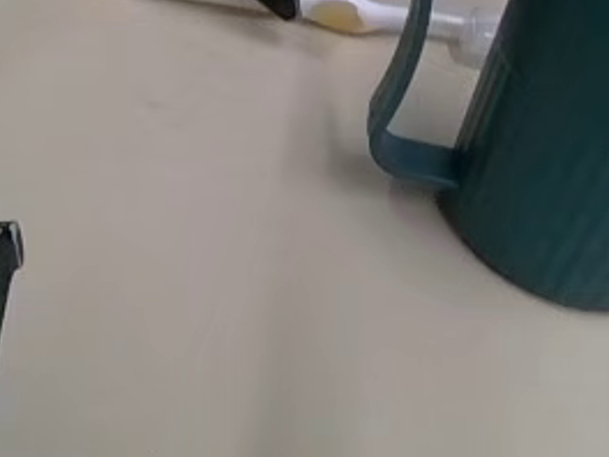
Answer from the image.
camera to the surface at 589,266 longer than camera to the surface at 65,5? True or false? false
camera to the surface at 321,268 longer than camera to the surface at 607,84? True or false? true
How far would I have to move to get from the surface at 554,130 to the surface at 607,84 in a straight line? around 1.8 cm
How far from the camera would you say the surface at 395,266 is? around 25.1 cm
